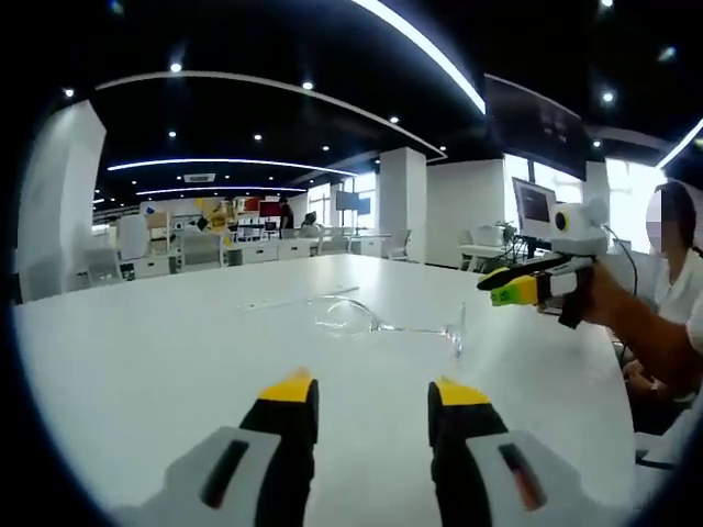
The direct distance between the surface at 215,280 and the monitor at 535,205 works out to one hundred twenty-five centimetres.
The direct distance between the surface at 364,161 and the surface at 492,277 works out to five hundred seventy-two centimetres.
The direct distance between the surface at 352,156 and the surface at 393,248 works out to two hundred seventy-nine centimetres.
